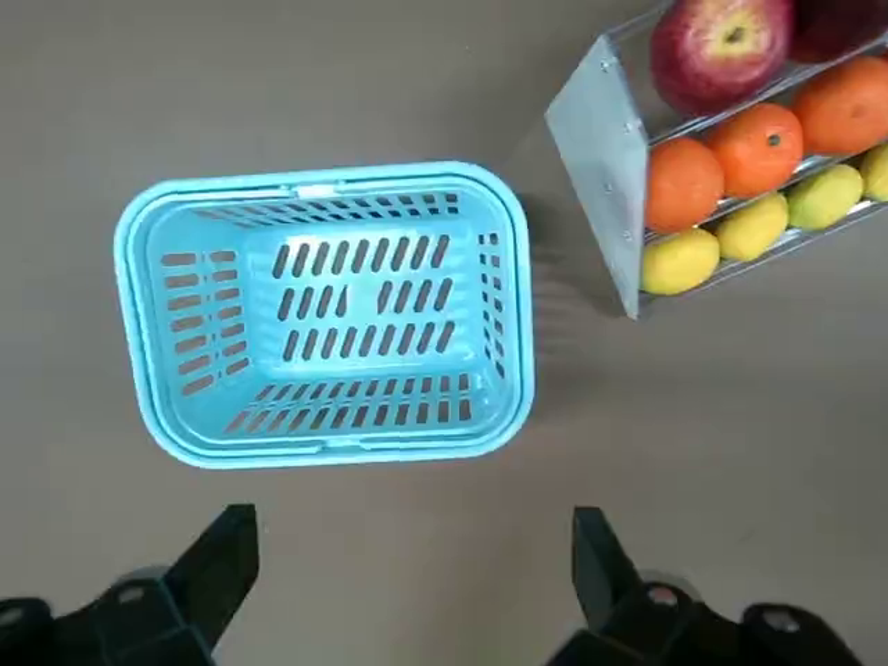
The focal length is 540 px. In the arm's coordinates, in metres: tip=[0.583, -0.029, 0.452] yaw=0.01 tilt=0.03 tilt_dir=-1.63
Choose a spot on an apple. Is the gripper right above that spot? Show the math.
Apple: at (716, 49)
Where the gripper would land: (446, 324)
Gap right in the image ≈ 0.164 m
Gap up in the image ≈ 0.195 m
Image right, in the arm's axes = (cos(yaw), sin(yaw)) = (cos(0.01), sin(0.01)) = (1.000, 0.010)
Image up, in the arm's axes = (-sin(yaw), cos(yaw)) = (-0.010, 1.000)
Move = gap right · image right + gap up · image up = 0.164 · (1.000, 0.010) + 0.195 · (-0.010, 1.000) = (0.162, 0.197) m
Target = tip + move = (0.583, -0.029) + (0.162, 0.197) = (0.745, 0.168) m
Length of the move = √(0.162² + 0.197²) = 0.255 m
Lined up (within 0.02 m)? 0.255 ≥ 0.02, so no
